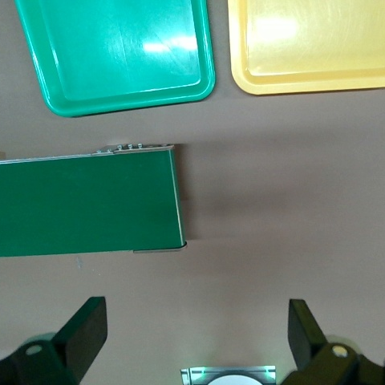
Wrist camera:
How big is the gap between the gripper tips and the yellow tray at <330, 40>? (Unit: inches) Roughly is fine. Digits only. 16
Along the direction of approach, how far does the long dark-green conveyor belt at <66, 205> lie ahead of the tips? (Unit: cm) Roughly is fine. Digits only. 29
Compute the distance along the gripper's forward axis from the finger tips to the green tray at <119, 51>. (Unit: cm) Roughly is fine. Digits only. 31
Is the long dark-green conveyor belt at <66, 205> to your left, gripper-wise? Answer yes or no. yes
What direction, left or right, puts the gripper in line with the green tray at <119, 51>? left
